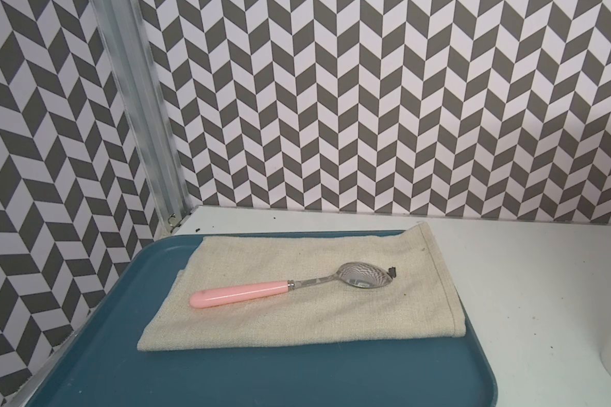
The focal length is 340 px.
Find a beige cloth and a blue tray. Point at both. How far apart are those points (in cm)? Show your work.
Beige cloth: at (412, 309), depth ≈ 29.4 cm
Blue tray: at (261, 397), depth ≈ 24.5 cm
Gap across the image ≈ 12.6 cm
Depth gap = 29.4 - 24.5 = 4.9 cm
Straight-line distance = √(gap across the image² + depth gap²) = √(12.6² + 4.9²) = 13.5 cm
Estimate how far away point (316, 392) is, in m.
0.249
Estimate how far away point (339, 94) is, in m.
0.440
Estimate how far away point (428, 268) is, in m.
0.340
